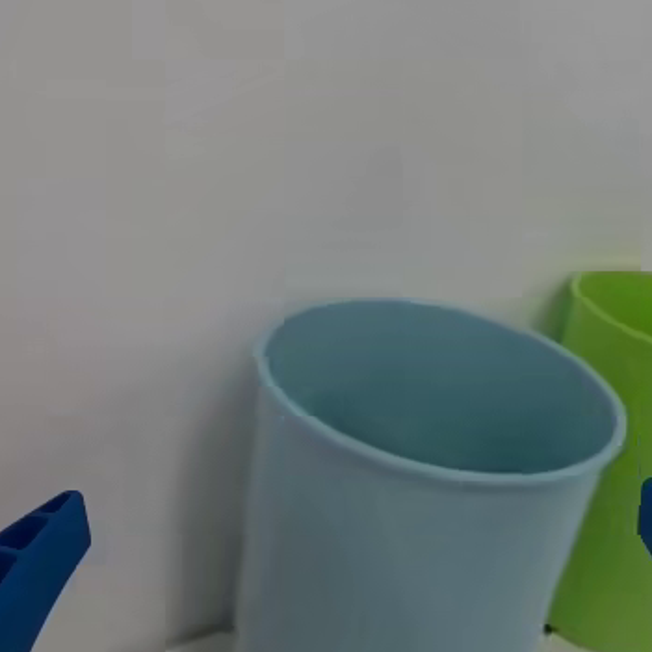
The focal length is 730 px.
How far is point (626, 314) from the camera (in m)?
0.527
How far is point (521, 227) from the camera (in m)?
0.447
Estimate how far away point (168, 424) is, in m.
0.369
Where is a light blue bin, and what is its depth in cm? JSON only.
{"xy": [409, 517], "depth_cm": 26.6}
